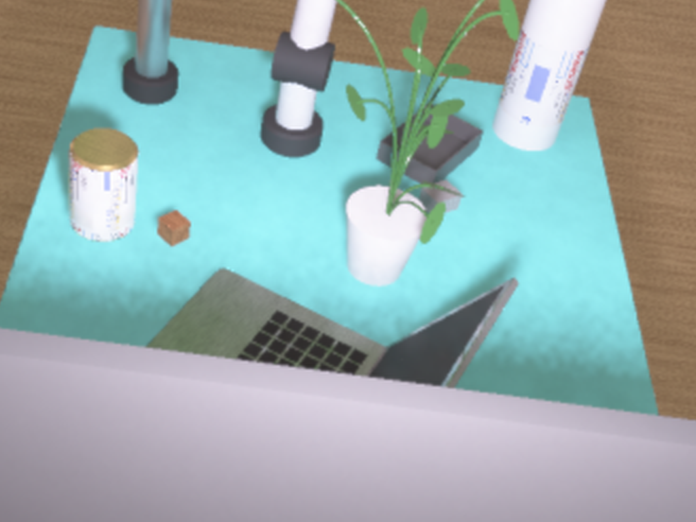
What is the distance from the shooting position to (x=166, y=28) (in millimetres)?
1453

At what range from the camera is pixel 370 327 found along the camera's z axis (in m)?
1.28

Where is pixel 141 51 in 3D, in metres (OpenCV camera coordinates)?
(-0.261, -0.264, 1.470)

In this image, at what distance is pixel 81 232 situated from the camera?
1299 mm

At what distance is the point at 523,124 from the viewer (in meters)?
1.54

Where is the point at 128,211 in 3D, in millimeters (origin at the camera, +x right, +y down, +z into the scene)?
(-244, -56, 1294)

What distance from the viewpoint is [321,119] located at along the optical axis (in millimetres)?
1485

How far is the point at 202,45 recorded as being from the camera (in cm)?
162.6

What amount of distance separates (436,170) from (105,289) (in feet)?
1.46

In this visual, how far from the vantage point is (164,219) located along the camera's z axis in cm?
131.3

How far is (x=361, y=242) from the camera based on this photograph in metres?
1.28

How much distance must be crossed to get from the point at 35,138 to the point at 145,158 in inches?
59.37

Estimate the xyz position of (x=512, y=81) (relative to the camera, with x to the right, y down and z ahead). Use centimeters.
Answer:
(21.2, -23.2, 152.6)

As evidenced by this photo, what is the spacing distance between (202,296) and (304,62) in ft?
1.06

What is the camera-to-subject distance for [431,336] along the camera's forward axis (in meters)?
1.15
